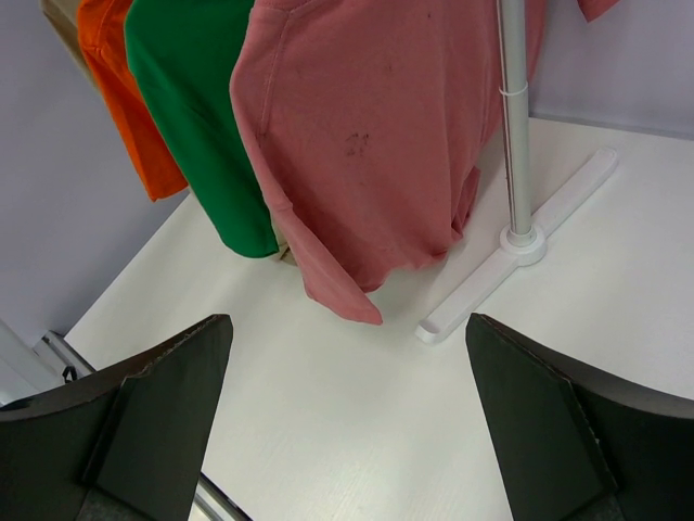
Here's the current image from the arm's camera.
the pink t-shirt seen at column 367, row 102 left-right relation to gripper = Right
the orange t-shirt seen at column 100, row 16 depth estimate = 39 cm
forward end effector travel left to the pink t-shirt seen at column 367, row 102 = 24 cm
the orange t-shirt seen at column 100, row 16 side relative to gripper (left/right) = Left
